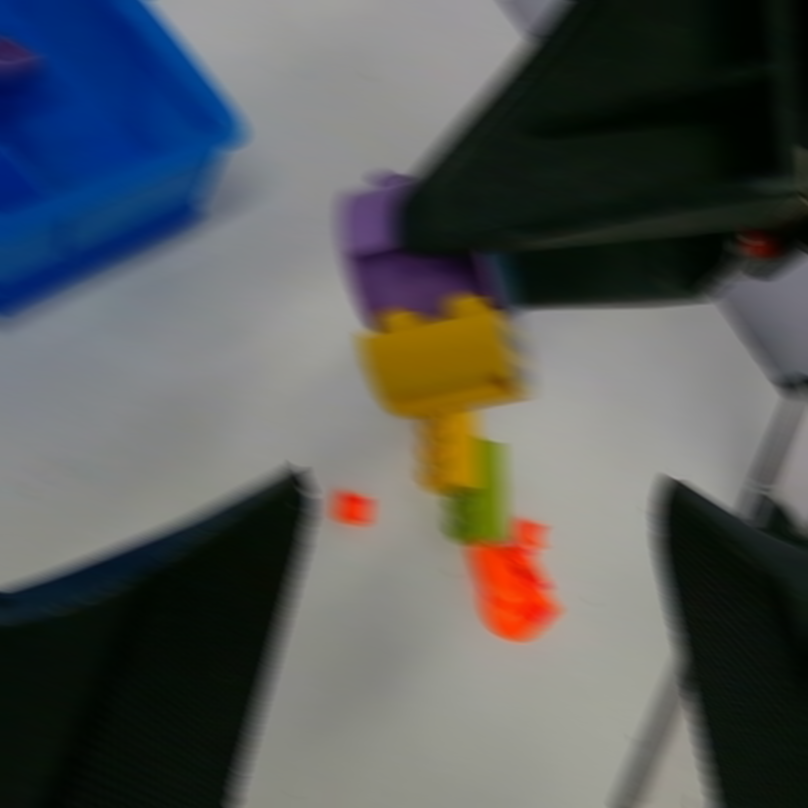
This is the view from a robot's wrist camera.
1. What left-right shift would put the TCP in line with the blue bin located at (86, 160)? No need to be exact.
That's 22 cm left.
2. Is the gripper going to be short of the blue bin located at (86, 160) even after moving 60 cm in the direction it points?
No.
